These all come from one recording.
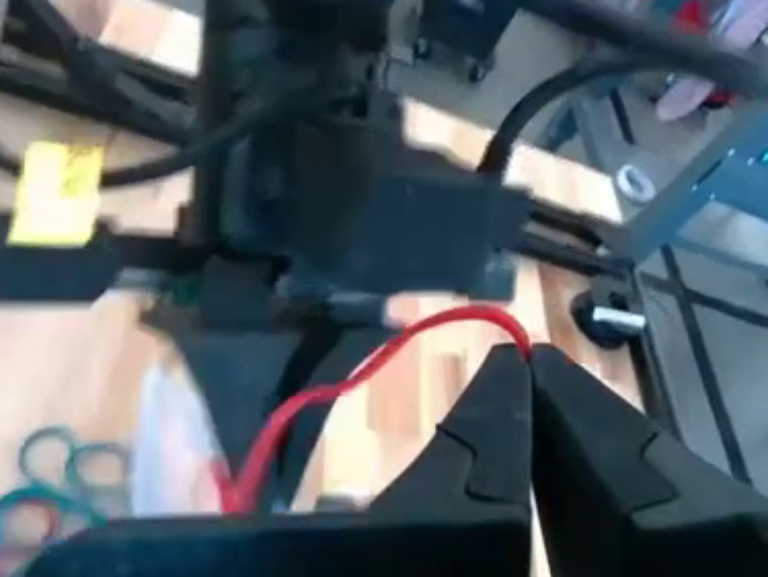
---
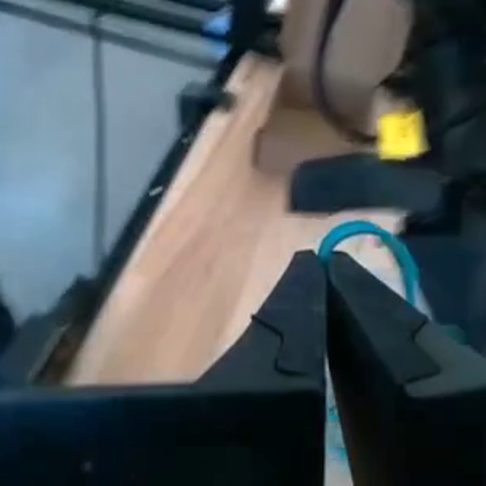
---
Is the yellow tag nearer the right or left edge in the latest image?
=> Right.
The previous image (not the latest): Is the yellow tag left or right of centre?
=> Left.
